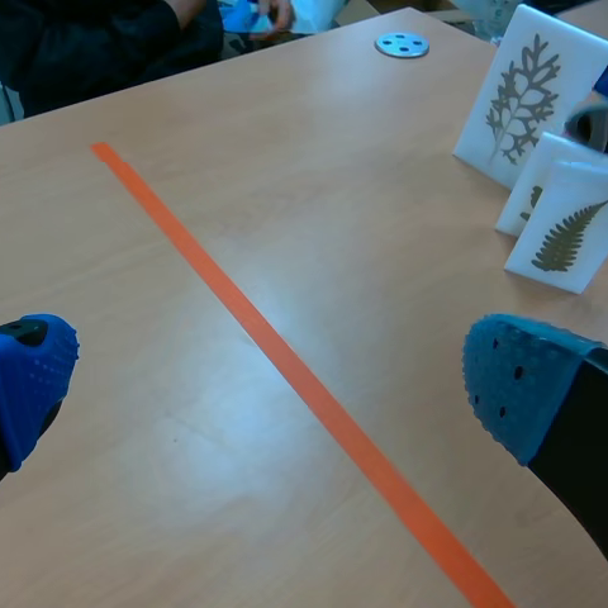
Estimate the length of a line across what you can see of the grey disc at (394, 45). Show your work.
Real size ≈ 7.1 cm
Endpoints: (375, 45), (428, 45)
Apparent size = 428 − 375 = 53 px
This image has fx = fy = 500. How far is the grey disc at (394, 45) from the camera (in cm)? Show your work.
Distance = focal length × real size / apparent size = 500 × 7.1 / 53 = 67.0 cm
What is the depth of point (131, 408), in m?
0.346
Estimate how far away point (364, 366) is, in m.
0.366
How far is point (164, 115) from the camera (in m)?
0.558
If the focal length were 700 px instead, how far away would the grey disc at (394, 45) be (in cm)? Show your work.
Distance = focal length × real size / apparent size = 700 × 7.1 / 53 = 93.8 cm
